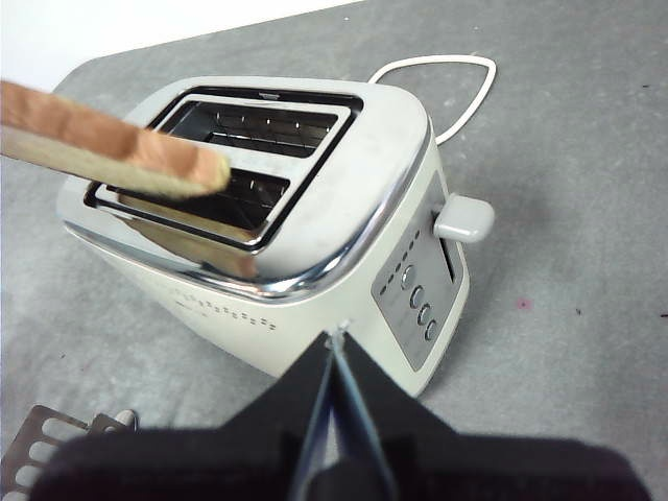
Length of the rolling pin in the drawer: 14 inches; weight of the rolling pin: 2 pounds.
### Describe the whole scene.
A cream and shiny metal toaster sits on a grey surface, with a white cord behind it. A piece of bread is held out over its slots from the left. Dark gripper parts show at the bottom, near a slotted metal utensil in the lower left corner.

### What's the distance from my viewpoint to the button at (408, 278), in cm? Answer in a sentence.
The button at (408, 278) appears at a camera distance of 25.9 cm.

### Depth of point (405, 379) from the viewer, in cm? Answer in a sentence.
The range from the camera to point (405, 379) is 30.1 cm.

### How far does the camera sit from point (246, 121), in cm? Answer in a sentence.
The photo places point (246, 121) at a depth of 33.3 cm.

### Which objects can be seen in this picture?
Toaster, bread slice, cord, slotted metal utensil, gripper

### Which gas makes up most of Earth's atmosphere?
Nitrogen

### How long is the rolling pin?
14 inches

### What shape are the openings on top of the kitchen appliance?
They are long, narrow rectangles.

